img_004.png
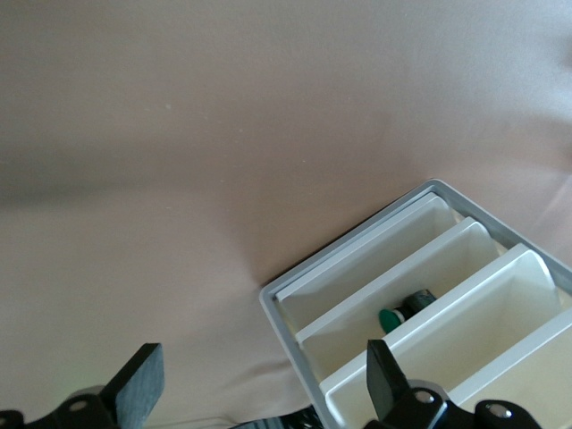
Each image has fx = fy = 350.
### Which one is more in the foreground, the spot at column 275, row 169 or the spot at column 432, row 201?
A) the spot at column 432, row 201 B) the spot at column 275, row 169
B

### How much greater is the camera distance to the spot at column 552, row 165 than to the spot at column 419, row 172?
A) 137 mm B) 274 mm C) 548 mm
A

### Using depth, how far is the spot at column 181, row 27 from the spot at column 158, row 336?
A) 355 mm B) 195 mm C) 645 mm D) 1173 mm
A

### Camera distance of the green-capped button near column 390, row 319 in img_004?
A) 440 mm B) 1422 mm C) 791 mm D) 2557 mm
A

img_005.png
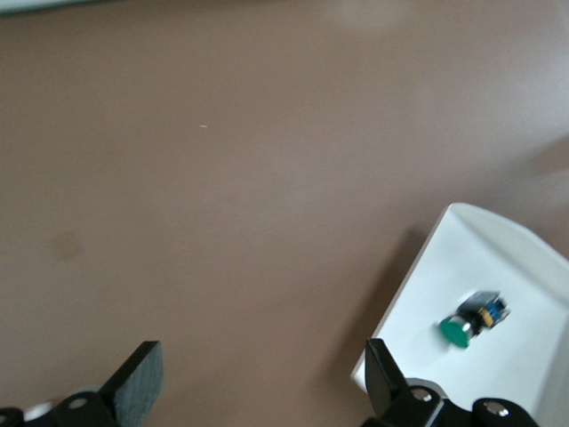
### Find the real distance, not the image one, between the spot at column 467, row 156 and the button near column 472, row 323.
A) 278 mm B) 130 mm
A

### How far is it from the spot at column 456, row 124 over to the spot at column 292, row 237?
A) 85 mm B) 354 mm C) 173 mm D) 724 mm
B

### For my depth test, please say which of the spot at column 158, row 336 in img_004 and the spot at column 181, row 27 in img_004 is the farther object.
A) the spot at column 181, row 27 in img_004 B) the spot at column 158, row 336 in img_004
B

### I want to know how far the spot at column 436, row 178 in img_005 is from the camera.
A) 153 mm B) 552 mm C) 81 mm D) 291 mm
B

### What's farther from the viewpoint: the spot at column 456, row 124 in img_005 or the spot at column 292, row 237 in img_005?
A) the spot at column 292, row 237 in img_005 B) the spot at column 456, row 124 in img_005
B

